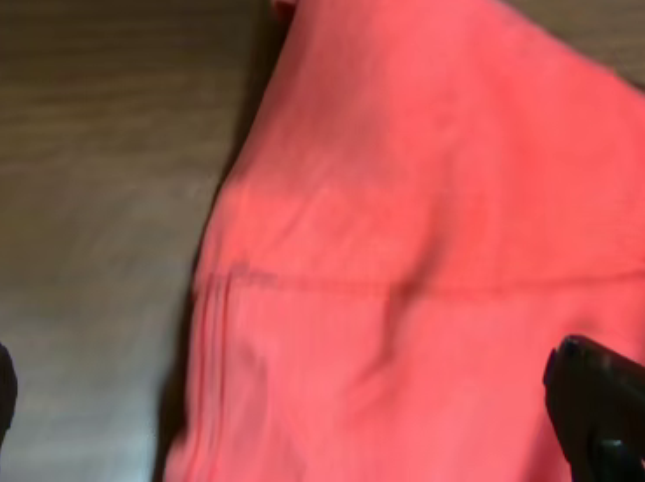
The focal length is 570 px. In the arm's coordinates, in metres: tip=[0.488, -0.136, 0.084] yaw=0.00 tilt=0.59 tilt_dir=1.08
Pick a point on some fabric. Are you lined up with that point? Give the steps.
Fabric: at (478, 205)
Where the gripper would land: (192, 289)
Offset right in the picture ~ 0.106 m
Offset up in the picture ~ 0.028 m
Picture right, in the arm's axes = (cos(yaw), sin(yaw)) = (cos(0.00), sin(0.00)) = (1.000, 0.000)
Picture up, in the arm's axes = (-sin(yaw), cos(yaw)) = (0.000, 1.000)
Move = offset right * picture right + offset up * picture up = 0.106 * (1.000, 0.000) + 0.028 * (0.000, 1.000) = (0.106, 0.028) m
New position = tip + move = (0.488, -0.136) + (0.106, 0.028) = (0.594, -0.108) m
Length of the move = sqrt(0.106**2 + 0.028**2) = 0.110 m
Lined up (within 0.02 m)? 0.110 >= 0.02, so no
